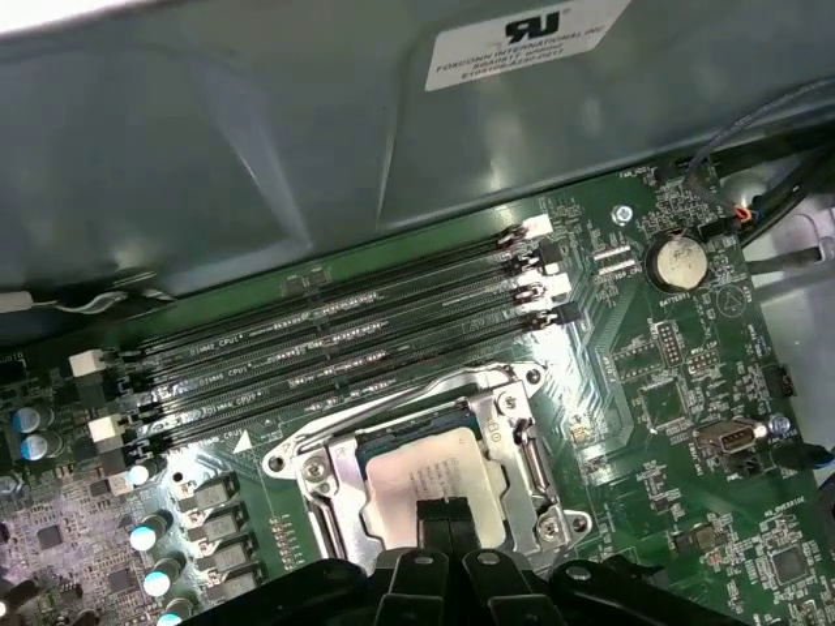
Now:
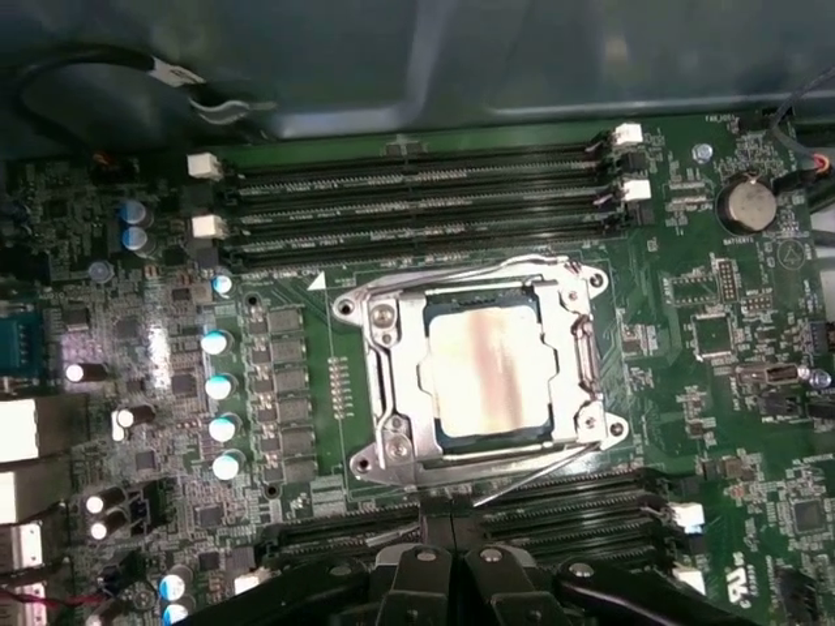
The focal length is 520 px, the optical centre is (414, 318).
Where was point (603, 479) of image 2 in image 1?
hidden
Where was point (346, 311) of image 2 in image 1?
[277, 467]
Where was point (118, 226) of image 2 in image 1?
[16, 432]
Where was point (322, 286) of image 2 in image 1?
[248, 445]
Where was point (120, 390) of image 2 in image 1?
[56, 602]
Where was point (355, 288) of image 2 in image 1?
[283, 441]
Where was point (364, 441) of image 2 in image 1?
hidden
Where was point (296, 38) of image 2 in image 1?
[141, 247]
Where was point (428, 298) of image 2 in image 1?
[359, 437]
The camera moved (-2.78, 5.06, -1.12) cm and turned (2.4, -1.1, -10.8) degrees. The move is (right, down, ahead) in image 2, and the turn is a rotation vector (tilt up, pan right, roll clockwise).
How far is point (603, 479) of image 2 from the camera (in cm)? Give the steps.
Match in image 1: hidden, so can't triangulate
Depth ≈ 18.8 cm
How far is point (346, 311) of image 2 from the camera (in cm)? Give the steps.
Match in image 1: (277, 467)
Lens distortion: small
With the camera's turn undone = (277, 467) rotated by (-2.4, 1.1, 10.8) degrees = (258, 462)
Shift in y = 462 - 311 = 151 px
Pixels from centre = 462 - 318 = 144 px
Depth = (focal length × move down - pixels from centre × move ahead) / shift = (520 × 5.06 - 144 × (-1.12)) / 151 = (2631.2 - (-161.28)) / 151 = 2792.48 / 151 = 18.5 cm
